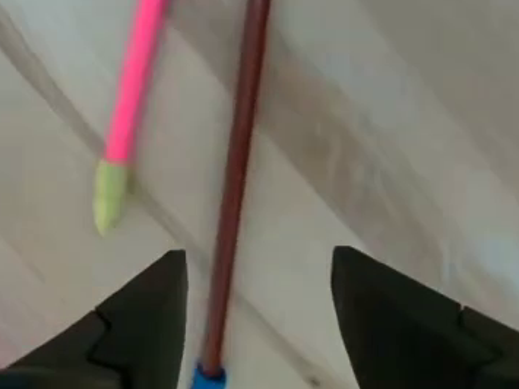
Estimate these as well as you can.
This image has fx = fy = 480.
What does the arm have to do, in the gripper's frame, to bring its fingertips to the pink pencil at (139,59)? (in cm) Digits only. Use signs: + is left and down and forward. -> [3.4, -4.0, 5.9]
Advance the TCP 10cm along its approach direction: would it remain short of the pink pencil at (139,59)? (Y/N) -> N
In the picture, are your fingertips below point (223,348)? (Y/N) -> N
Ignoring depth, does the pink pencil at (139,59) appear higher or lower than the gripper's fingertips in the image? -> higher
